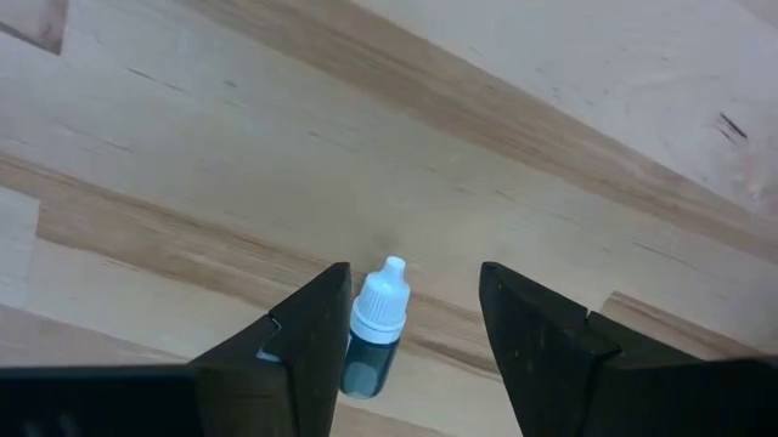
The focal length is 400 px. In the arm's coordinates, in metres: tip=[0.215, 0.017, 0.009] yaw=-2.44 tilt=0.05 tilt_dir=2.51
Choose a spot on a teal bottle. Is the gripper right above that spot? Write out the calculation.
Teal bottle: at (368, 334)
Where the gripper would land: (418, 246)
Gap right in the image ≈ -0.016 m
Gap up in the image ≈ -0.021 m
Image right, in the arm's axes = (cos(yaw), sin(yaw)) = (cos(-2.44), sin(-2.44)) = (-0.764, -0.645)
Image up, in the arm's axes = (-sin(yaw), cos(yaw)) = (0.645, -0.764)
Move = gap right × image right + gap up × image up = -0.016 × (-0.764, -0.645) + (-0.021) × (0.645, -0.764) = (-0.001, 0.026) m
Target = tip + move = (0.215, 0.017) + (-0.001, 0.026) = (0.214, 0.043) m
Length of the move = √((-0.001)² + 0.026²) = 0.026 m
Lined up (within 0.02 m)? 0.026 ≥ 0.02, so no
